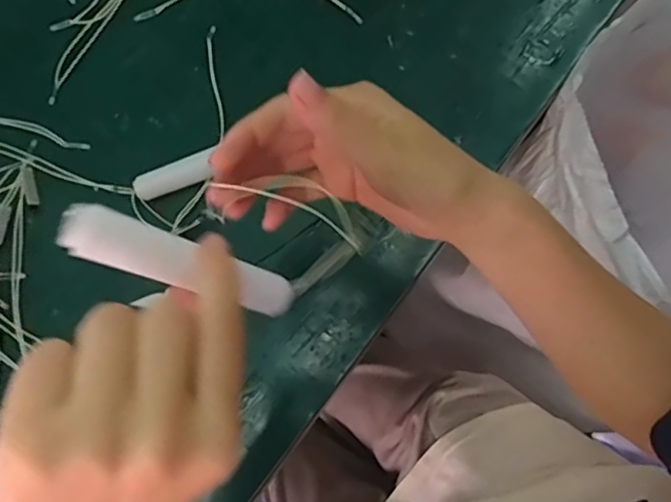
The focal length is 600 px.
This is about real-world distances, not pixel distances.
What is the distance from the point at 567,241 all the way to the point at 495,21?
23.0cm

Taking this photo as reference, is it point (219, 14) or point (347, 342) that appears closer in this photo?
point (347, 342)

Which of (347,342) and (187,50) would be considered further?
(187,50)

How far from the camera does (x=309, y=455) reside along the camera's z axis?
0.64 m

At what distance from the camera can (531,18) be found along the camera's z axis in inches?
18.52

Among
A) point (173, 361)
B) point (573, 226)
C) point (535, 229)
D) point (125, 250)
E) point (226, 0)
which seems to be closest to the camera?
point (173, 361)

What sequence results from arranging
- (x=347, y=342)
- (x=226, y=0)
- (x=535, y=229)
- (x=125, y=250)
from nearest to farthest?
(x=125, y=250)
(x=535, y=229)
(x=347, y=342)
(x=226, y=0)

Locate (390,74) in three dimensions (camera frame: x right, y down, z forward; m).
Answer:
(0.042, -0.135, 0.456)

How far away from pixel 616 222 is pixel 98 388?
34.4cm

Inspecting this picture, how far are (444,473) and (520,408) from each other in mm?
98

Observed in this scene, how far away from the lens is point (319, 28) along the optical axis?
0.47 m

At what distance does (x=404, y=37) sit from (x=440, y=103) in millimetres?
61

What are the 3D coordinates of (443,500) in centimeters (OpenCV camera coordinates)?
(10.4, 24.1, 57.5)

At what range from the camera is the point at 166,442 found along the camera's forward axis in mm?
181

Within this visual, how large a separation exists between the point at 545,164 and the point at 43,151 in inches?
15.27

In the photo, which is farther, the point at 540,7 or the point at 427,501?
the point at 427,501

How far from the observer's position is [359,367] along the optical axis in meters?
0.65

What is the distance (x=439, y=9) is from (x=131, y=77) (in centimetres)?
24.6

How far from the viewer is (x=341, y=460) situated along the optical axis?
0.66m

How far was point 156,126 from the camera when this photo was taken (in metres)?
0.45

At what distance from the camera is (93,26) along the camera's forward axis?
0.48m

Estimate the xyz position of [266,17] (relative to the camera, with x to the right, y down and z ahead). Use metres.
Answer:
(-0.055, -0.187, 0.480)

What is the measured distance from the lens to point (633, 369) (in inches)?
13.59
